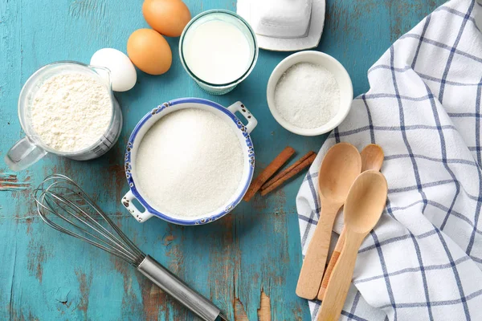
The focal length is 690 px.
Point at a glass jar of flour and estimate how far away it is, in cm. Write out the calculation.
Location: (66, 115)
Edge pixels: (5, 160), (110, 81)
Apparent size = sqrt((110 - 5)**2 + (160 - 81)**2) = 131 px
Real size ~ 15.0 cm
Distance = focal length * real size / apparent size = 690 * 15.0 / 131 = 79.0 cm
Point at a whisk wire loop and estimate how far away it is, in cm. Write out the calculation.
Location: (82, 217)
Edge pixels: (38, 186), (140, 262)
Apparent size = sqrt((140 - 38)**2 + (262 - 186)**2) = 127 px
Real size ~ 15.5 cm
Distance = focal length * real size / apparent size = 690 * 15.5 / 127 = 84.2 cm
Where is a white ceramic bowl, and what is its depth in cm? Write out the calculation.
Location: (331, 68)
Edge pixels: (268, 80), (353, 98)
Apparent size = sqrt((353 - 268)**2 + (98 - 80)**2) = 87 px
Real size ~ 10.0 cm
Distance = focal length * real size / apparent size = 690 * 10.0 / 87 = 79.3 cm
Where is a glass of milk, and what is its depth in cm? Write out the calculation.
Location: (218, 50)
Edge pixels: (214, 10), (222, 94)
Apparent size = sqrt((222 - 214)**2 + (94 - 10)**2) = 84 px
Real size ~ 9.8 cm
Distance = focal length * real size / apparent size = 690 * 9.8 / 84 = 80.5 cm
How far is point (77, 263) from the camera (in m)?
0.849
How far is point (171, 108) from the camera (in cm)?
81.3
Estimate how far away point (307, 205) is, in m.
0.841
